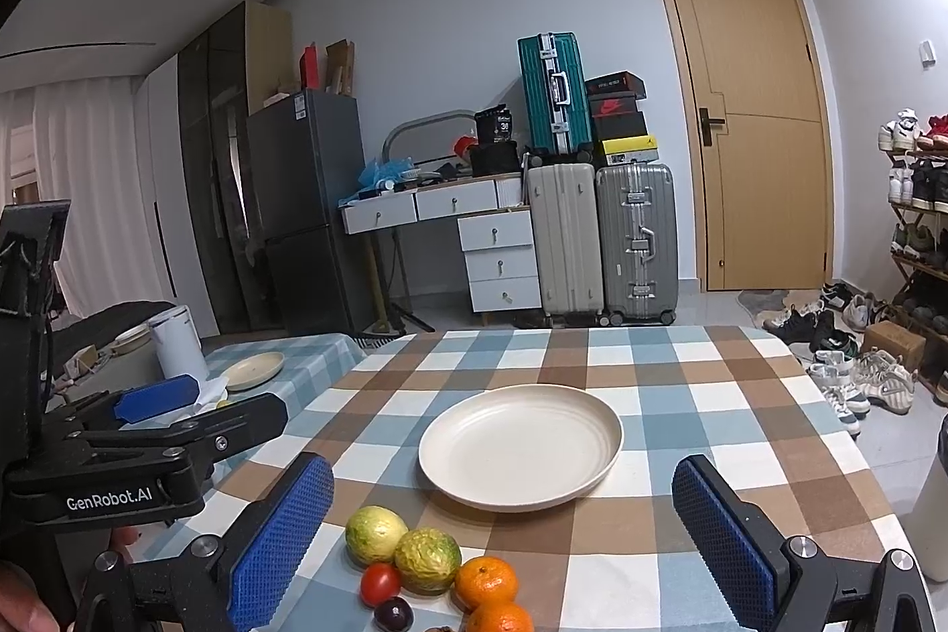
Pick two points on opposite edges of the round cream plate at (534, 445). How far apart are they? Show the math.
Actual span ≈ 19.6 cm
Edges: (419, 448), (620, 448)
Apparent span = 620 - 419 = 201 px
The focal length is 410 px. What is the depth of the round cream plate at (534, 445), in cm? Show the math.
Distance = focal length * actual span / apparent span = 410 * 19.6 / 201 = 40.0 cm
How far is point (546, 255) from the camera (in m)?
1.874
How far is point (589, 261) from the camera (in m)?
1.839
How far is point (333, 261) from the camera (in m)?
2.074
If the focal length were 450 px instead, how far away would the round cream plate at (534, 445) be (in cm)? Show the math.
Distance = focal length * actual span / apparent span = 450 * 19.6 / 201 = 43.9 cm
